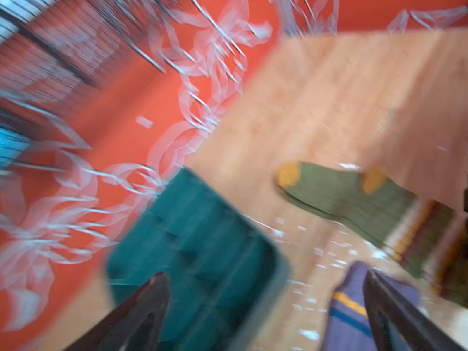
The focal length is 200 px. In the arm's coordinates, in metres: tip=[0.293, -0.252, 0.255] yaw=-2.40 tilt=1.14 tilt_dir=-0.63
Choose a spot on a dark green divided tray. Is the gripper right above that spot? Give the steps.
Dark green divided tray: at (192, 239)
Where the gripper would land: (329, 309)
Gap right in the image ≈ -0.220 m
Gap up in the image ≈ 0.104 m
Image right, in the arm's axes = (cos(yaw), sin(yaw)) = (cos(-2.40), sin(-2.40)) = (-0.737, -0.675)
Image up, in the arm's axes = (-sin(yaw), cos(yaw)) = (0.675, -0.737)
Move = gap right × image right + gap up × image up = -0.220 × (-0.737, -0.675) + 0.104 × (0.675, -0.737) = (0.232, 0.072) m
Target = tip + move = (0.293, -0.252) + (0.232, 0.072) = (0.525, -0.180) m
Length of the move = √(0.232² + 0.072²) = 0.243 m
Lined up (within 0.02 m)? 0.243 ≥ 0.02, so no
